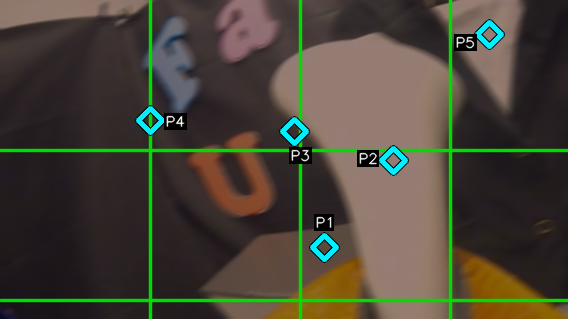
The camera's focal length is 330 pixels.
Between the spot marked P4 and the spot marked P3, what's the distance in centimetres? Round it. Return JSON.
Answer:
{"answer_cm": 59}
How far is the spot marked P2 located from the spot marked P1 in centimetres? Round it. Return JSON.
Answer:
{"answer_cm": 65}
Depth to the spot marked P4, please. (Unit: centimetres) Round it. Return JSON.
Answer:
{"answer_cm": 115}
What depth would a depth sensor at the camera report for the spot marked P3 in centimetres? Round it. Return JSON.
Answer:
{"answer_cm": 95}
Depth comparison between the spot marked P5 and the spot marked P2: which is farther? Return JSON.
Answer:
{"answer": "spot marked P5"}
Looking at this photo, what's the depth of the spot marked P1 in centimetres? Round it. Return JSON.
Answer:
{"answer_cm": 72}
